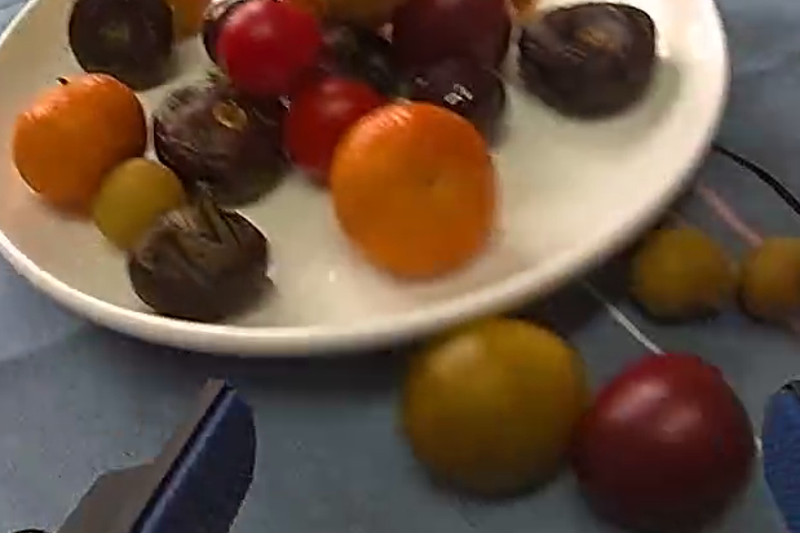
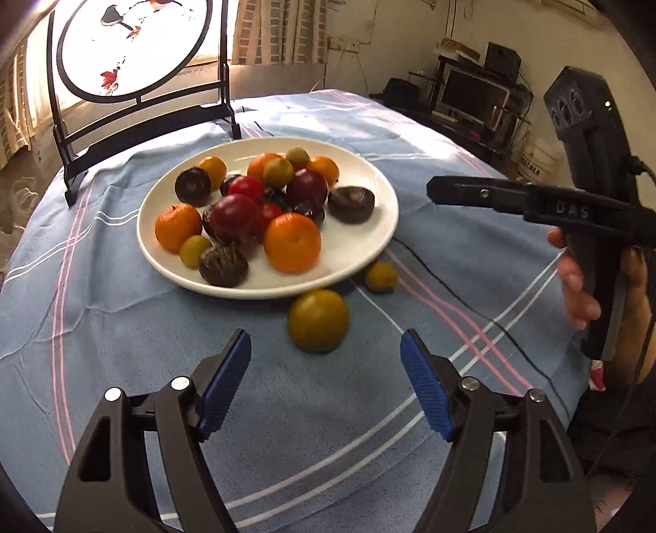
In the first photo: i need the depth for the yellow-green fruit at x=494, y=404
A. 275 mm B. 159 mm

B.

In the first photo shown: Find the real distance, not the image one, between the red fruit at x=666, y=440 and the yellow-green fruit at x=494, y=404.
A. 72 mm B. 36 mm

B.

